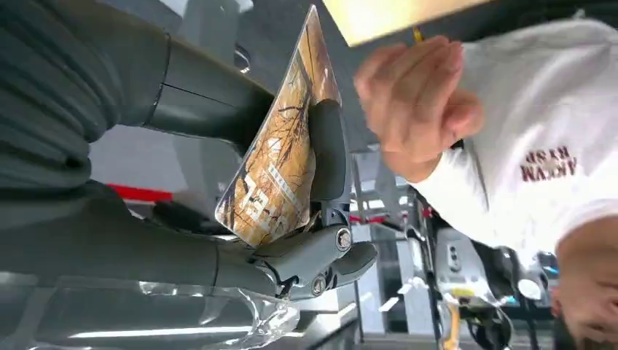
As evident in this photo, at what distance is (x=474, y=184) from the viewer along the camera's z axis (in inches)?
26.12

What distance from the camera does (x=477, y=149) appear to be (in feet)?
2.266

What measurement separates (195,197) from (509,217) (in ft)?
2.949

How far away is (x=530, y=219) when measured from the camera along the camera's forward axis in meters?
0.633

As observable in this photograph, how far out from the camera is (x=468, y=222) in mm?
685

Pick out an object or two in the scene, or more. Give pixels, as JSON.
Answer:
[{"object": "card", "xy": [280, 164]}]

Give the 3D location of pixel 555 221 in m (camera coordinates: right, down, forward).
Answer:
(0.480, 0.086, 0.609)

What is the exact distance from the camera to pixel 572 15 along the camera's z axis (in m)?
0.668

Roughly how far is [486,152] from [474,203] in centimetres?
11.3

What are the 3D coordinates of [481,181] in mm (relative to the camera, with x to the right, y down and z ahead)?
(371, 9, 677)

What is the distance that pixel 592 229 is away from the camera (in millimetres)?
567

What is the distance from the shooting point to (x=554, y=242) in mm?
619

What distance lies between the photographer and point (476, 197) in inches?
26.20
